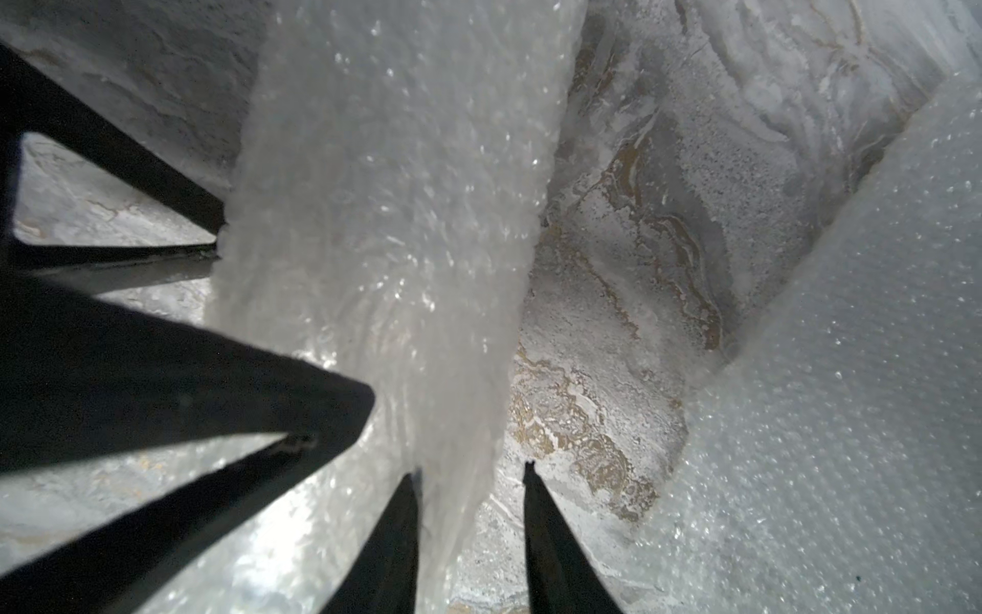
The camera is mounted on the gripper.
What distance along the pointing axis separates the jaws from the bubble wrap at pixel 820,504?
7.9 centimeters forward.
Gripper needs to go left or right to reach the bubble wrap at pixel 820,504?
Going by the photo, right.
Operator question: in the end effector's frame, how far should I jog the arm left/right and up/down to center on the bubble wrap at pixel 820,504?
It's 21.4 centimeters right and 11.4 centimeters down in the gripper's frame.
